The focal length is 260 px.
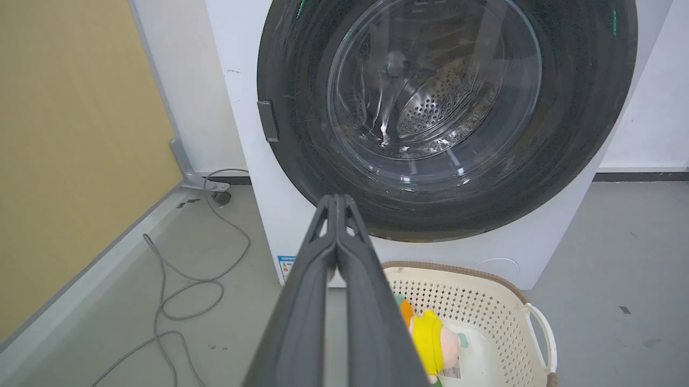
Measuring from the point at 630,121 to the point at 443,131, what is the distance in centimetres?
94.7

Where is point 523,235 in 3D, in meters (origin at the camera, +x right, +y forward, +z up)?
(0.367, 0.525, -0.099)

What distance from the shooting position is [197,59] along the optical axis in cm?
89.6

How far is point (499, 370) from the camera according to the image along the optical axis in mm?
491

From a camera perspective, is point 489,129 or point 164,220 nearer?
point 489,129

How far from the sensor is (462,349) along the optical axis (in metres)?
0.55

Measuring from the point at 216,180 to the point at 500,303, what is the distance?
3.687ft

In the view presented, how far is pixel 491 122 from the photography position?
436mm

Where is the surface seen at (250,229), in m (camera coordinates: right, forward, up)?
(-0.326, 0.933, -0.154)

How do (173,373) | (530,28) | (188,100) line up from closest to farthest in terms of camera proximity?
(530,28) → (173,373) → (188,100)

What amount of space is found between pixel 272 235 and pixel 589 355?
2.343 feet

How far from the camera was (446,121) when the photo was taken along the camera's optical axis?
451mm

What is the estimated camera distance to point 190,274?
784 mm

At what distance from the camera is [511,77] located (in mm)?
388

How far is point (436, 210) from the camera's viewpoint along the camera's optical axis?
46.5 cm

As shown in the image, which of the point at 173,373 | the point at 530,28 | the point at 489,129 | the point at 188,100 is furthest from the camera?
the point at 188,100

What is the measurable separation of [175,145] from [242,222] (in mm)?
417

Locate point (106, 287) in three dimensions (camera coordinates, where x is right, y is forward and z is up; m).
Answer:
(-0.707, 0.761, -0.305)

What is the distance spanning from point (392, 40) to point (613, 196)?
1118mm

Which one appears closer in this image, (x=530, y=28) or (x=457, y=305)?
(x=530, y=28)

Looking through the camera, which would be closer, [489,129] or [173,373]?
[489,129]

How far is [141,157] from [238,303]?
2.046 feet

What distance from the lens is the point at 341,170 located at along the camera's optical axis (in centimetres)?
46.0
